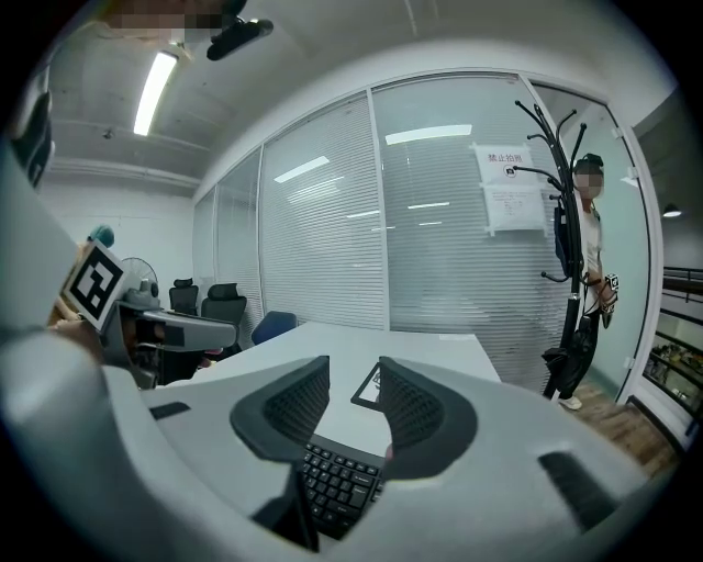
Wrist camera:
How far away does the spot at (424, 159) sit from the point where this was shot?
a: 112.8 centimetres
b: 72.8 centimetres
b
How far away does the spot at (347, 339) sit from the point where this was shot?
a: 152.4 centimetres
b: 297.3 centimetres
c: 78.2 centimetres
c
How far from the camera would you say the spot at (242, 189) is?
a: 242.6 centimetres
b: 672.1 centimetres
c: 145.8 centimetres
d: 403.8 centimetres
c
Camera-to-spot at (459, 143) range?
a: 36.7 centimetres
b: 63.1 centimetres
b
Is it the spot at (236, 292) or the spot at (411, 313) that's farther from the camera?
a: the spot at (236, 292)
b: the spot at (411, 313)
a
